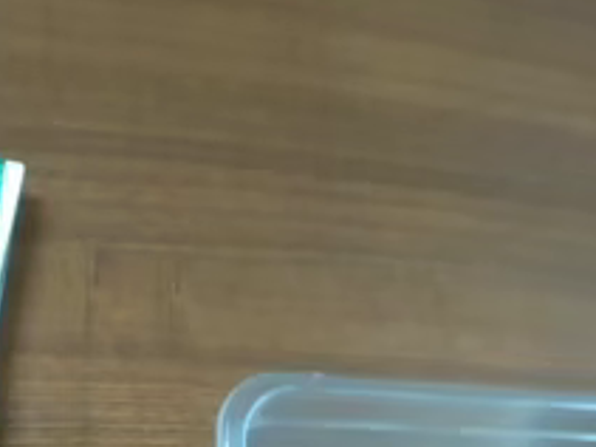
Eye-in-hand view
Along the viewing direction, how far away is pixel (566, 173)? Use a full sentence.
Pixel (566, 173) is at a depth of 517 millimeters.
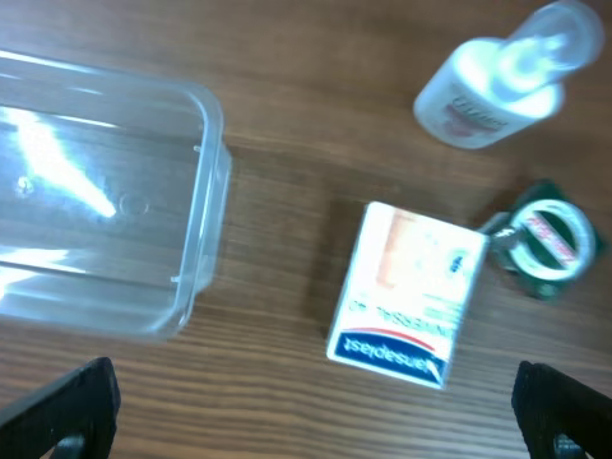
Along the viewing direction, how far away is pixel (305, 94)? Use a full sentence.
Pixel (305, 94) is at a depth of 313 millimeters.
